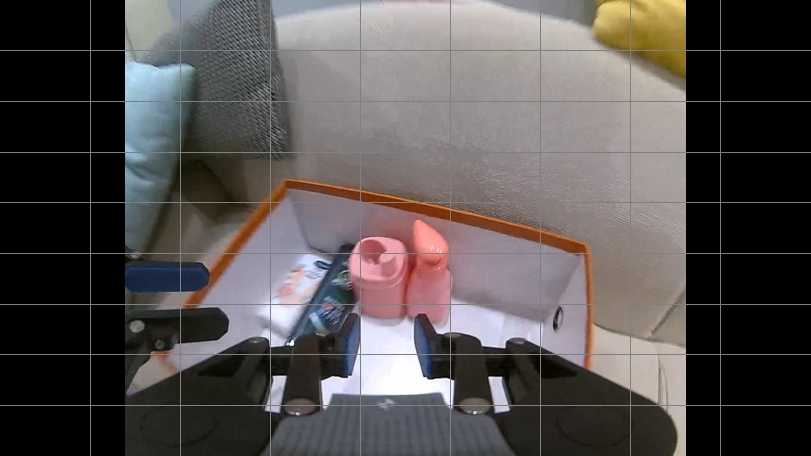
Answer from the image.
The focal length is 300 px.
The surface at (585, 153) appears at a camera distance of 24 centimetres.
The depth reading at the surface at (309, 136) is 35 centimetres.
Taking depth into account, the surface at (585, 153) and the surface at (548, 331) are 18 centimetres apart.
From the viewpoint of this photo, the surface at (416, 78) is 28 centimetres away.
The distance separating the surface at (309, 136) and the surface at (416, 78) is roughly 15 centimetres.
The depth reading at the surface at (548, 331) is 26 centimetres.
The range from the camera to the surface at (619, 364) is 25 centimetres.
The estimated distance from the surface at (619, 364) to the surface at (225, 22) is 59 centimetres.
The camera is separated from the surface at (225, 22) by 23 centimetres.
